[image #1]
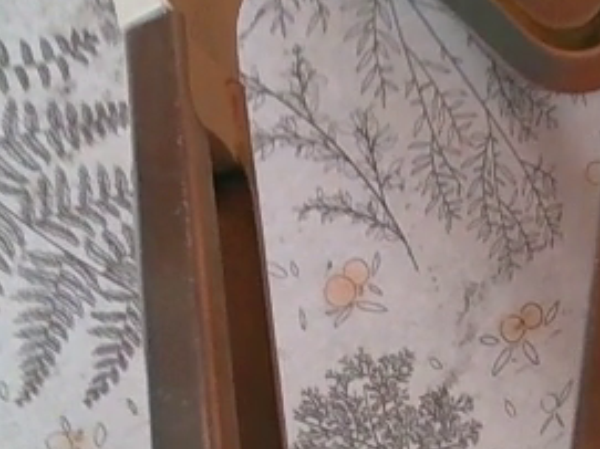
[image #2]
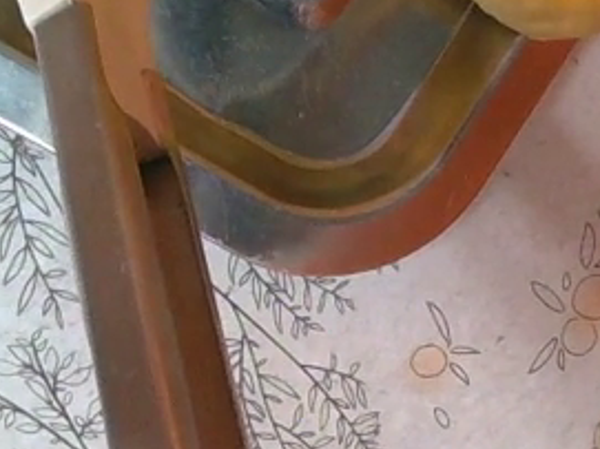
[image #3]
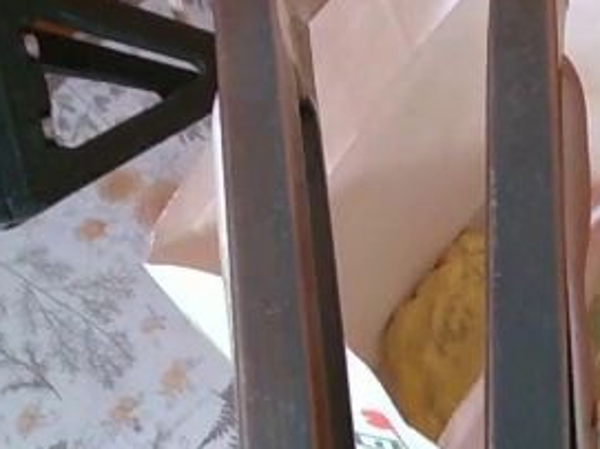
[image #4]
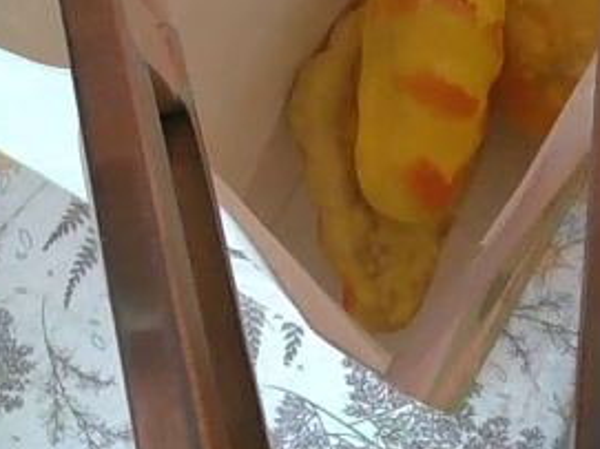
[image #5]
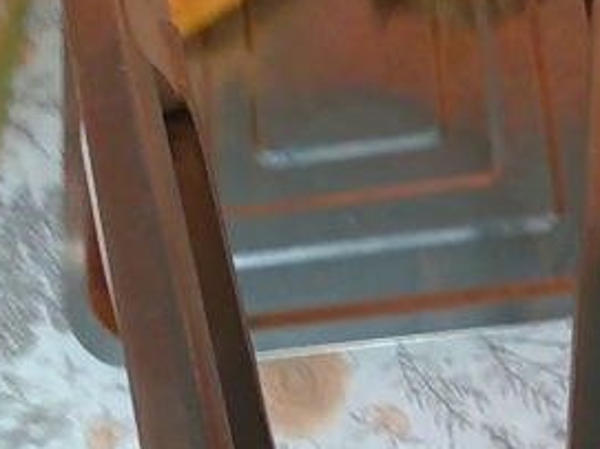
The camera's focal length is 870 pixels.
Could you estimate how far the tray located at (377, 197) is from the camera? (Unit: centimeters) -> 37.4
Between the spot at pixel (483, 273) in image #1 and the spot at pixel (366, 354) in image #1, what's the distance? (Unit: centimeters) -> 4.6
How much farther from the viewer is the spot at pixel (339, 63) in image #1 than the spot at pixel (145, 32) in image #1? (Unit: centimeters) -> 15.7
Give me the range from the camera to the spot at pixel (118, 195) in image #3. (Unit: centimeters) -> 61.8
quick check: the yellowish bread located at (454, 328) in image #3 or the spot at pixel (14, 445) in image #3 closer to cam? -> yellowish bread located at (454, 328) in image #3
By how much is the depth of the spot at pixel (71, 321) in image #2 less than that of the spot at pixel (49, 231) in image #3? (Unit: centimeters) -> 44.4
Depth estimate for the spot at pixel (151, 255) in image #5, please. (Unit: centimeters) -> 8.9
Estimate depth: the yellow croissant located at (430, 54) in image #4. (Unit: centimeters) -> 29.8
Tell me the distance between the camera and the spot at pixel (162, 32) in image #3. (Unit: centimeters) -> 24.7
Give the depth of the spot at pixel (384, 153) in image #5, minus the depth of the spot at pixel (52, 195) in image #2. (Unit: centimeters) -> 20.9
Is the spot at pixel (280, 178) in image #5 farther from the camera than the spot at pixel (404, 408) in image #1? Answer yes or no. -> Yes
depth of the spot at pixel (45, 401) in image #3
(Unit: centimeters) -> 55.3
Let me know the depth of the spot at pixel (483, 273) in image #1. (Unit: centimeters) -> 27.3
